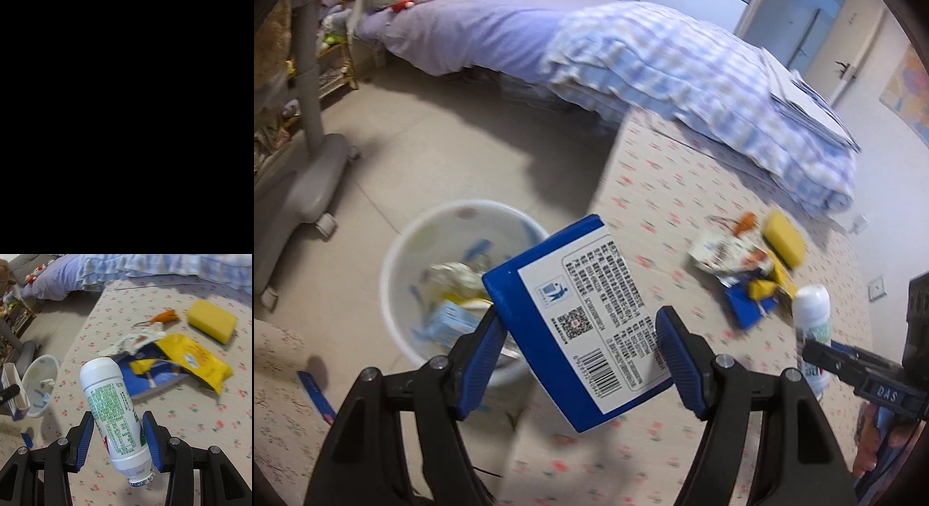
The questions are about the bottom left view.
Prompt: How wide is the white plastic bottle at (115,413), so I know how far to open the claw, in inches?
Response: 1.3 in

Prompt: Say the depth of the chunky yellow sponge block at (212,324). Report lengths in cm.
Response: 18.0 cm

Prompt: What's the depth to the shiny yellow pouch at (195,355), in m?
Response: 0.179 m

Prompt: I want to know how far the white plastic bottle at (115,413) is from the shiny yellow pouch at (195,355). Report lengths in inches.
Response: 5.8 in

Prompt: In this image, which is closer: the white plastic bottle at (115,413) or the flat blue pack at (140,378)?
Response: the white plastic bottle

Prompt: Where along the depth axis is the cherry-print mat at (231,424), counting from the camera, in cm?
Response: 14.5 cm

